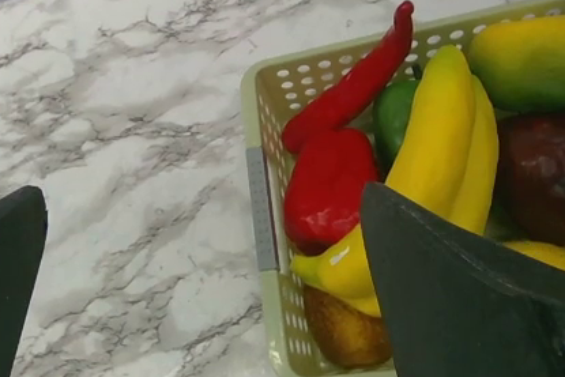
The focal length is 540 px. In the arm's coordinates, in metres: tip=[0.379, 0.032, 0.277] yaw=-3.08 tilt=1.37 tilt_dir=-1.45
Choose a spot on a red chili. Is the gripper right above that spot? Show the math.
Red chili: at (358, 80)
Where the gripper would land: (318, 314)
Gap right in the picture ≈ 0.045 m
Gap up in the picture ≈ 0.146 m
Picture right, in the arm's axes = (cos(yaw), sin(yaw)) = (cos(-3.08), sin(-3.08)) = (-0.998, -0.062)
Picture up, in the arm's axes = (-sin(yaw), cos(yaw)) = (0.062, -0.998)
Move = gap right × picture right + gap up × picture up = 0.045 × (-0.998, -0.062) + 0.146 × (0.062, -0.998) = (-0.036, -0.148) m
New position = tip + move = (0.379, 0.032) + (-0.036, -0.148) = (0.343, -0.116) m
Length of the move = √((-0.036)² + (-0.148)²) = 0.152 m
Lined up (within 0.02 m)? 0.152 ≥ 0.02, so no
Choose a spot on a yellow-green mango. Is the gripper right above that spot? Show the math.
Yellow-green mango: at (539, 60)
Where the gripper would land: (318, 314)
Gap right in the picture ≈ 0.144 m
Gap up in the picture ≈ 0.117 m
Picture right, in the arm's axes = (cos(yaw), sin(yaw)) = (cos(-3.08), sin(-3.08)) = (-0.998, -0.062)
Picture up, in the arm's axes = (-sin(yaw), cos(yaw)) = (0.062, -0.998)
Move = gap right × picture right + gap up × picture up = 0.144 × (-0.998, -0.062) + 0.117 × (0.062, -0.998) = (-0.136, -0.126) m
New position = tip + move = (0.379, 0.032) + (-0.136, -0.126) = (0.243, -0.094) m
Length of the move = √((-0.136)² + (-0.126)²) = 0.185 m
Lined up (within 0.02 m)? 0.185 ≥ 0.02, so no
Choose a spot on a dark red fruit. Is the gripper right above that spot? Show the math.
Dark red fruit: at (553, 172)
Where the gripper would land: (318, 314)
Gap right in the picture ≈ 0.144 m
Gap up in the picture ≈ 0.065 m
Picture right, in the arm's axes = (cos(yaw), sin(yaw)) = (cos(-3.08), sin(-3.08)) = (-0.998, -0.062)
Picture up, in the arm's axes = (-sin(yaw), cos(yaw)) = (0.062, -0.998)
Move = gap right × picture right + gap up × picture up = 0.144 × (-0.998, -0.062) + 0.065 × (0.062, -0.998) = (-0.140, -0.074) m
New position = tip + move = (0.379, 0.032) + (-0.140, -0.074) = (0.239, -0.042) m
Length of the move = √((-0.140)² + (-0.074)²) = 0.158 m
Lined up (within 0.02 m)? 0.158 ≥ 0.02, so no
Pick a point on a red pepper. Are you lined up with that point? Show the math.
Red pepper: at (328, 185)
Where the gripper would land: (318, 314)
Gap right in the picture ≈ 0.017 m
Gap up in the picture ≈ 0.075 m
Picture right, in the arm's axes = (cos(yaw), sin(yaw)) = (cos(-3.08), sin(-3.08)) = (-0.998, -0.062)
Picture up, in the arm's axes = (-sin(yaw), cos(yaw)) = (0.062, -0.998)
Move = gap right × picture right + gap up × picture up = 0.017 × (-0.998, -0.062) + 0.075 × (0.062, -0.998) = (-0.012, -0.076) m
New position = tip + move = (0.379, 0.032) + (-0.012, -0.076) = (0.367, -0.044) m
Length of the move = √((-0.012)² + (-0.076)²) = 0.077 m
Lined up (within 0.02 m)? 0.077 ≥ 0.02, so no
